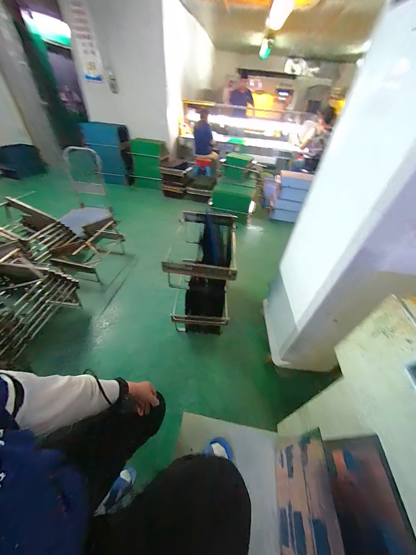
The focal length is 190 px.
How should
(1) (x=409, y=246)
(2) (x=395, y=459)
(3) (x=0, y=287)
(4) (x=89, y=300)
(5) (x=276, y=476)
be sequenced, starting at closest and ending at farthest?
(2) (x=395, y=459) < (5) (x=276, y=476) < (1) (x=409, y=246) < (3) (x=0, y=287) < (4) (x=89, y=300)

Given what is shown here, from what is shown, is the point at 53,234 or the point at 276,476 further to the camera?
the point at 53,234

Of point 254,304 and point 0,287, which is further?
point 254,304

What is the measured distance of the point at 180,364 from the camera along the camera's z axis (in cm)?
160.8

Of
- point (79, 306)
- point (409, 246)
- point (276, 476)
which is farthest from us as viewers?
point (79, 306)

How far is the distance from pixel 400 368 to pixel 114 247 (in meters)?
2.330

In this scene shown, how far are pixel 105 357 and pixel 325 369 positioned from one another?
1578 mm

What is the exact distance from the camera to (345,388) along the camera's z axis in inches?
22.09

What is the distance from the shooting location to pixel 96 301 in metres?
1.857

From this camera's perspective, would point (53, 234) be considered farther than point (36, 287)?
Yes

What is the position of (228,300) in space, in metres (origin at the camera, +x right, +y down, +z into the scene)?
(0.221, 0.244, 2.053)

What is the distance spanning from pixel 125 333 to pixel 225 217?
1.304 meters

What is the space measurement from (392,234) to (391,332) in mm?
405

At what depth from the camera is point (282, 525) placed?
53.9cm

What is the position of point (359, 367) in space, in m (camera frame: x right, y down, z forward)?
(0.401, 0.239, 0.516)

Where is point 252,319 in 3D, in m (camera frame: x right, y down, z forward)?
(0.416, 0.391, 1.833)

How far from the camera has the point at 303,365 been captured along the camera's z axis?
4.402ft

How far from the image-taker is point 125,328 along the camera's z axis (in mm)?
1724

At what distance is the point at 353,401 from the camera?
520mm

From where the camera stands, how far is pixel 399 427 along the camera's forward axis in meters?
0.407

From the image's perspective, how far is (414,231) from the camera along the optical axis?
634 mm

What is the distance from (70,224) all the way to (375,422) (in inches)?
101.37

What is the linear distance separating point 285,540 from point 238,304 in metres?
1.546
